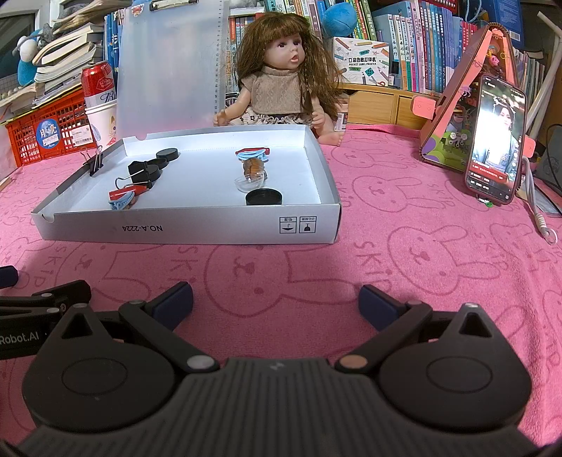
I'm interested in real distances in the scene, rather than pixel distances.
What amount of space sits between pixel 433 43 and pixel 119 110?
0.672 meters

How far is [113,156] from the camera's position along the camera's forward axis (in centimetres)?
33.1

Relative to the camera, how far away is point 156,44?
368mm

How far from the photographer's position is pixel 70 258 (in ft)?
0.579

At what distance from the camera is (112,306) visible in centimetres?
14.3

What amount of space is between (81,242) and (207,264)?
135 mm

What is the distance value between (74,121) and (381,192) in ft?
2.028

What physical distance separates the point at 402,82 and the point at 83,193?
592 mm

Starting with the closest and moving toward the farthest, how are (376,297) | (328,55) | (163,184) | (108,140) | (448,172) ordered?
(376,297) → (163,184) → (448,172) → (328,55) → (108,140)

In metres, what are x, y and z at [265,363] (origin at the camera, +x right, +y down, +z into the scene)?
(-0.003, 0.033, 0.055)

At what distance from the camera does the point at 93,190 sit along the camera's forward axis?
0.271 meters

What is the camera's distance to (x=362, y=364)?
5.5cm

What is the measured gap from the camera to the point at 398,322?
0.073m

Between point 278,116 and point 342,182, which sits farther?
point 278,116

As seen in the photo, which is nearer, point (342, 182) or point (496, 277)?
point (496, 277)

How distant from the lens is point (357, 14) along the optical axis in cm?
40.4

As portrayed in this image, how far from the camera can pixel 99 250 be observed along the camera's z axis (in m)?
0.186

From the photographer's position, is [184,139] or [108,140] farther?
[108,140]

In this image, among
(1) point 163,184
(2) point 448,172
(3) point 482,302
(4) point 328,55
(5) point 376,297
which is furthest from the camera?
(4) point 328,55

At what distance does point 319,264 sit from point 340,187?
0.122 meters

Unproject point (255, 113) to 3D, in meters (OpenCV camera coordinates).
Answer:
(-0.039, -0.193, 0.429)

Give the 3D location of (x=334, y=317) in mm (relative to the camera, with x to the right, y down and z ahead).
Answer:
(33, 55, 145)

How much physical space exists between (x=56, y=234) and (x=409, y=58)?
641 mm
